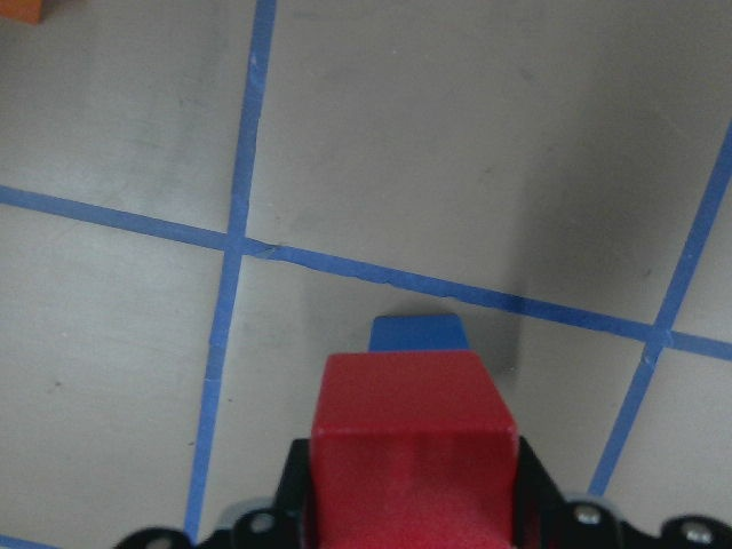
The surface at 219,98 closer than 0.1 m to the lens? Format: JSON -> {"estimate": false}
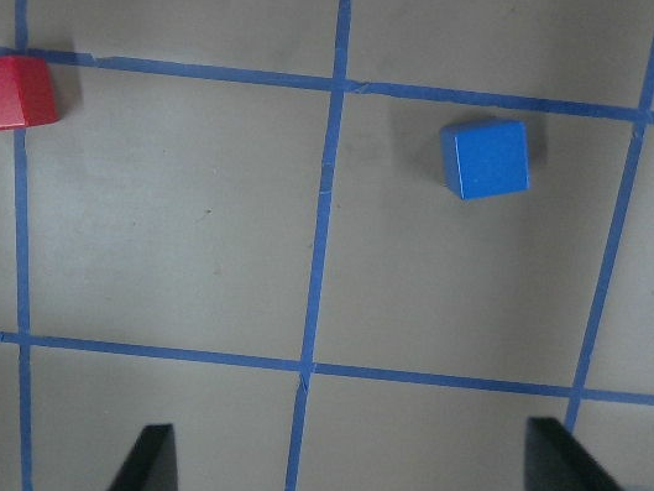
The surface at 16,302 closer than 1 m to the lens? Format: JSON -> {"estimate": true}
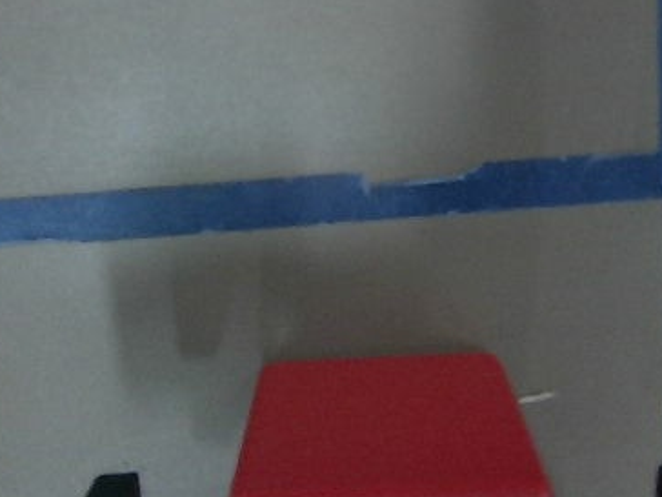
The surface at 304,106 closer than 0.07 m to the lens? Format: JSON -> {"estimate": false}
